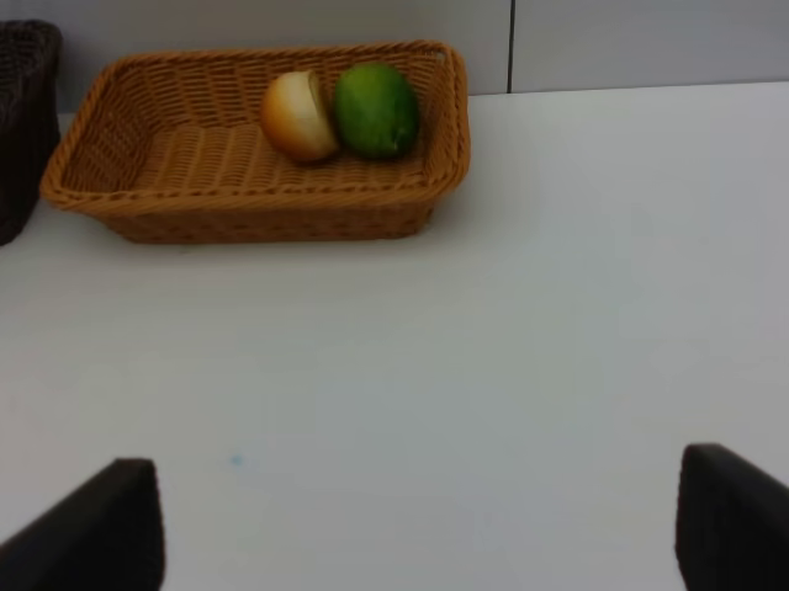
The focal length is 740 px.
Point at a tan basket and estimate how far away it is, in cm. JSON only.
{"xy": [165, 156], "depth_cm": 58.5}
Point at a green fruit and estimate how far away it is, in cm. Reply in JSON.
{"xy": [376, 105], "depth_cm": 52.2}
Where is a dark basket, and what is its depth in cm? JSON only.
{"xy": [28, 42], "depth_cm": 56.5}
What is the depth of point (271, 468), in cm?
39.6
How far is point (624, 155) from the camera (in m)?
0.558
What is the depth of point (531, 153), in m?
0.569
